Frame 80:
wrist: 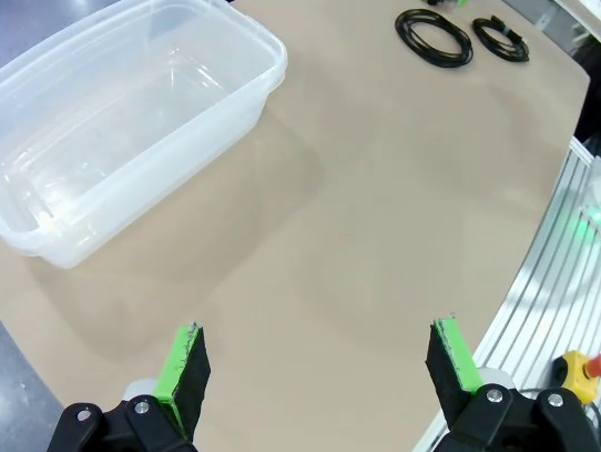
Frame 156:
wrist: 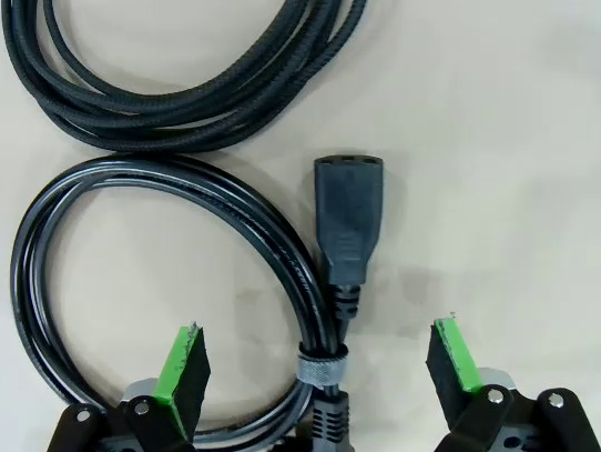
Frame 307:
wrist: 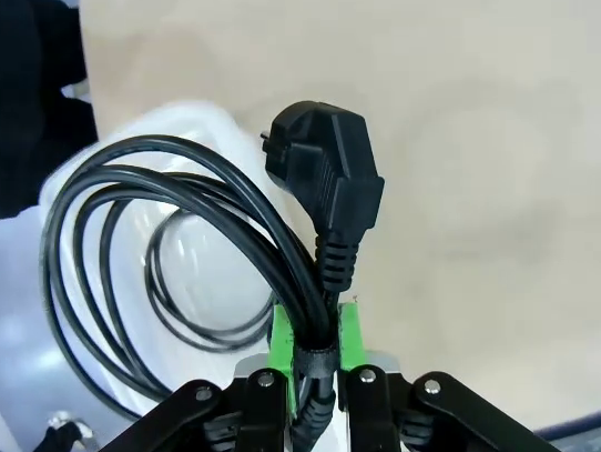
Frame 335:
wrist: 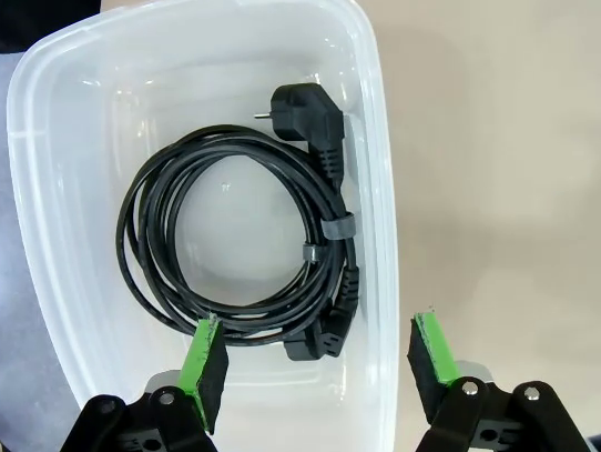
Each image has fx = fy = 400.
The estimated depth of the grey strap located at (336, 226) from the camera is 0.248 metres.
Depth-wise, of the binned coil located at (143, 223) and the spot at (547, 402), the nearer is the spot at (547, 402).
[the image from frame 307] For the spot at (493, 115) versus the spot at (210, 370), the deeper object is the spot at (210, 370).
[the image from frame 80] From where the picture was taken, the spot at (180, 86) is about 0.481 metres away.
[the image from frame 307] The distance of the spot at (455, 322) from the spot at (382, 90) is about 0.230 metres.
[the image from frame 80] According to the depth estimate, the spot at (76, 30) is 0.373 metres from the camera.
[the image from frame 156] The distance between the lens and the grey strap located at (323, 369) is 0.142 metres.
